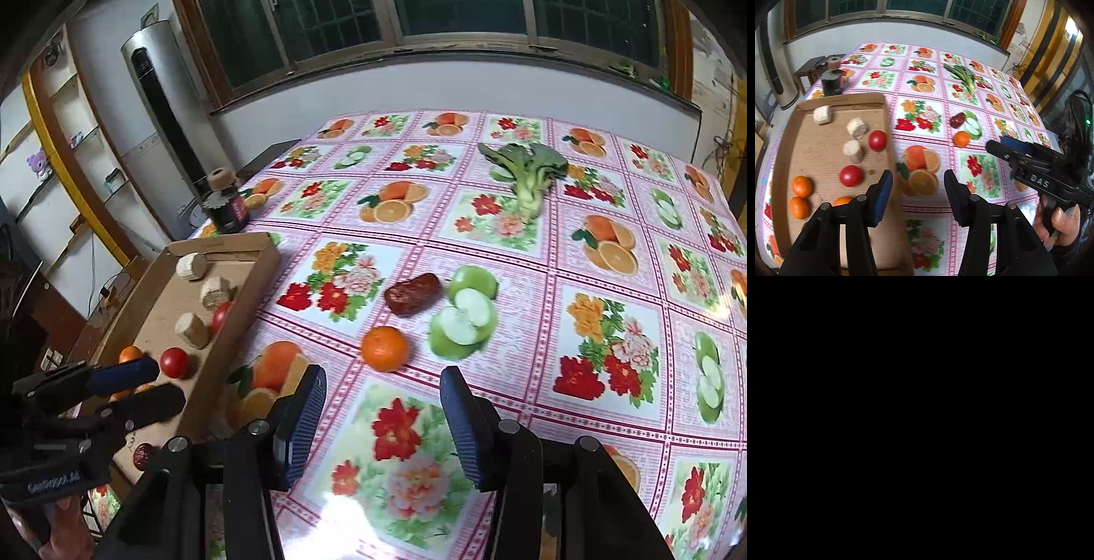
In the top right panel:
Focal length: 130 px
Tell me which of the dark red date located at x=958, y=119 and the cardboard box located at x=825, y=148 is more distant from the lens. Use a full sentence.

Depth comparison of the dark red date located at x=958, y=119 and the cardboard box located at x=825, y=148: the farther is the dark red date.

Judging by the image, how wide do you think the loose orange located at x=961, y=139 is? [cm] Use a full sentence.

The real width of the loose orange located at x=961, y=139 is roughly 3 centimetres.

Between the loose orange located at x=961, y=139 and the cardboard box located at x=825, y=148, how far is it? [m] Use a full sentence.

The cardboard box located at x=825, y=148 and the loose orange located at x=961, y=139 are 0.24 metres apart.

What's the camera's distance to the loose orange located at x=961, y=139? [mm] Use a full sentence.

The range from the camera to the loose orange located at x=961, y=139 is 228 millimetres.

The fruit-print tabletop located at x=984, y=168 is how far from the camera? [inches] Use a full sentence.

The fruit-print tabletop located at x=984, y=168 sits 9 inches from the camera.

